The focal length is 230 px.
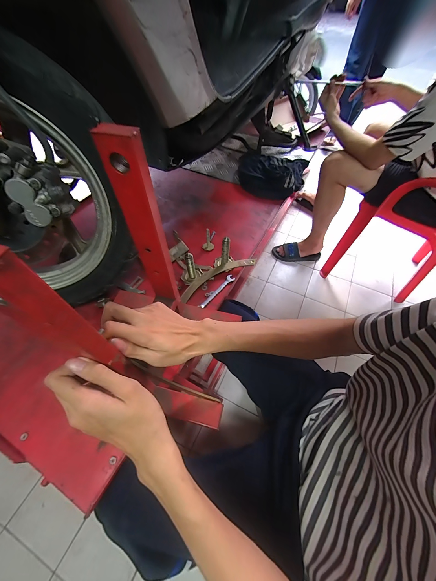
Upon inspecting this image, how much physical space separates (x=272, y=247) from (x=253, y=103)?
2.710ft

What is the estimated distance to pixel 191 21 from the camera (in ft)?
0.963

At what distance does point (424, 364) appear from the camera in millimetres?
272

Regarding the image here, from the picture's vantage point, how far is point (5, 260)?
0.394 feet

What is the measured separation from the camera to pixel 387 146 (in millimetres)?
714

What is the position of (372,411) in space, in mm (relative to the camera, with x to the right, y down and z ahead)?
(233, 182, 342)

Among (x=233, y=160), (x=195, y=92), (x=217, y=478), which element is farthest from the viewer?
(x=233, y=160)

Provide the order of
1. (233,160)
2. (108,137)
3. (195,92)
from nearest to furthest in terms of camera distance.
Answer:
(108,137), (195,92), (233,160)

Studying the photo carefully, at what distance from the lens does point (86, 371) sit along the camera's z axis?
0.713 feet

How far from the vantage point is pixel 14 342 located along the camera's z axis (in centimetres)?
48.7

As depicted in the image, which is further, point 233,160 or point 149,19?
point 233,160

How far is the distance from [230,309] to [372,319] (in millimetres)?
312

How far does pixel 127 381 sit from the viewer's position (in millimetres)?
229

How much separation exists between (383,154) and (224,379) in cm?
98.2

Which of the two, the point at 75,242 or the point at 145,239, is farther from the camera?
the point at 75,242

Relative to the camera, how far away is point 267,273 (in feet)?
4.065

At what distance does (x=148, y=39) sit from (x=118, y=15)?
3.6 centimetres

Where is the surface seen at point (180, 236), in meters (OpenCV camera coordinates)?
(-0.110, -0.159, 0.672)

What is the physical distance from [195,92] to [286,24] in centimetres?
46.1

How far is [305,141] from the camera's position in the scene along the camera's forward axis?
2.468ft

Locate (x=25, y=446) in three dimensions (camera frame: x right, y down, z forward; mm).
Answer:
(-327, 265, 386)

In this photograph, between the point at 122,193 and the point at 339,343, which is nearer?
the point at 122,193

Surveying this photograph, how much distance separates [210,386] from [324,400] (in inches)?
19.83
